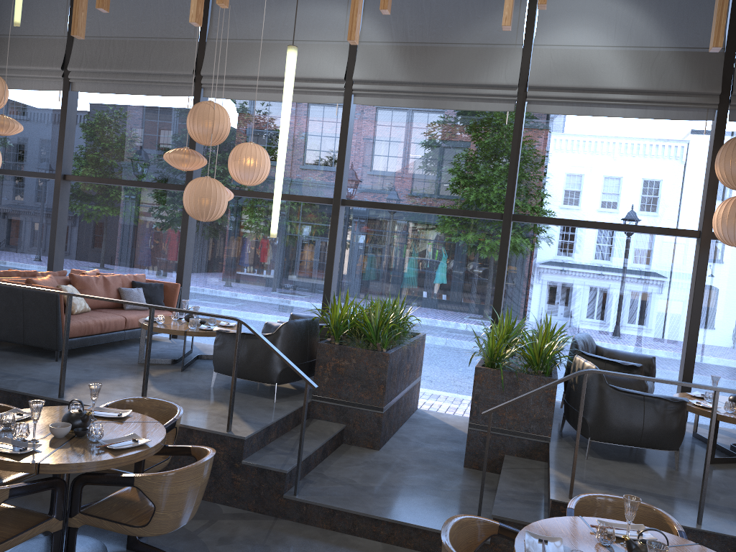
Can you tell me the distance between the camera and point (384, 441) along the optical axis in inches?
236

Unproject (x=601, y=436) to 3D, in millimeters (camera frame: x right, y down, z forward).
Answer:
(1827, 1255, 4978)

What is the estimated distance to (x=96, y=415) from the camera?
4041 mm

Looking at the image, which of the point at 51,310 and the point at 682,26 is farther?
the point at 682,26

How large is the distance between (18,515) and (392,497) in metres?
2.51

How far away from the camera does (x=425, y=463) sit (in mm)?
5616

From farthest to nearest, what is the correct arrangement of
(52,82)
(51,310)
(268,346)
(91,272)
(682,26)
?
1. (52,82)
2. (91,272)
3. (682,26)
4. (51,310)
5. (268,346)

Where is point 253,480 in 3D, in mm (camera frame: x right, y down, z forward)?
(-837, 1494, 4656)

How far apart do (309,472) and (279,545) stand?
91 centimetres

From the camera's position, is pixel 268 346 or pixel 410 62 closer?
pixel 268 346

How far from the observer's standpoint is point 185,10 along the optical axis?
8.37 m

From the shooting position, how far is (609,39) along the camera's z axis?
6.97m

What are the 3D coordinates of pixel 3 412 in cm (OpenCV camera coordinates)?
(-238, 89, 416)

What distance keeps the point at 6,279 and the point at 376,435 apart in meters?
4.26

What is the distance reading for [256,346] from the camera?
18.9 feet

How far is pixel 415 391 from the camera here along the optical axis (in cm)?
727

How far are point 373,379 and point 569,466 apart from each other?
186 cm

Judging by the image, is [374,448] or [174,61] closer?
[374,448]

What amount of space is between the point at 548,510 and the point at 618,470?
2.73 feet

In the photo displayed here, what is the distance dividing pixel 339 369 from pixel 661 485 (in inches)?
110

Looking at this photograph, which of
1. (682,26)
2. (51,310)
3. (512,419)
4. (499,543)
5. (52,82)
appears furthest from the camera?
(52,82)

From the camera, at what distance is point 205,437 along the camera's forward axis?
476cm

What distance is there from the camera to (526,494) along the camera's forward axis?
4611 mm
